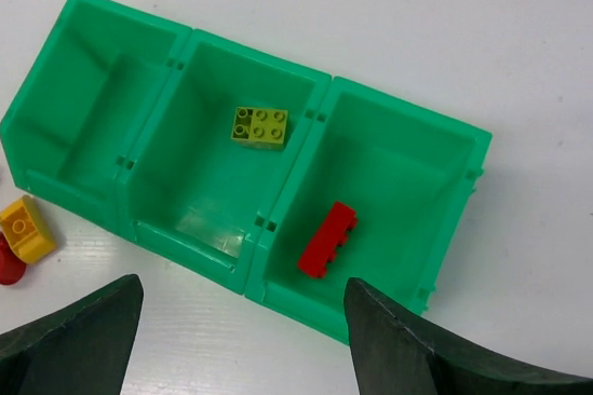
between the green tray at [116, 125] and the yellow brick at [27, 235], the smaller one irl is the yellow brick.
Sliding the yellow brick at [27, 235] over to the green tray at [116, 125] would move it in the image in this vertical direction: up.
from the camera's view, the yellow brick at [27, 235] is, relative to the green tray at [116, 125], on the left.
